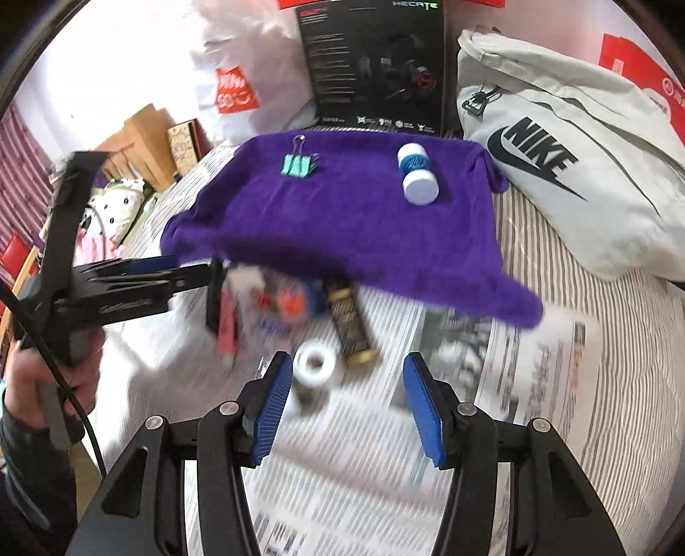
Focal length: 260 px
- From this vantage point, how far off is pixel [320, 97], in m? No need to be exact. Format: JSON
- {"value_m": 0.35}
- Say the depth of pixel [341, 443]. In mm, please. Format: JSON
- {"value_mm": 161}
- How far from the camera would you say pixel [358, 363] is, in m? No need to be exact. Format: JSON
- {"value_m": 0.19}
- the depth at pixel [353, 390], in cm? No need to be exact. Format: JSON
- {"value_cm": 18}
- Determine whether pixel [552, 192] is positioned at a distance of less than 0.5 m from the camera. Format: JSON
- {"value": true}
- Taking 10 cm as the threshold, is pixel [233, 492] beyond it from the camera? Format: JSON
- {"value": false}
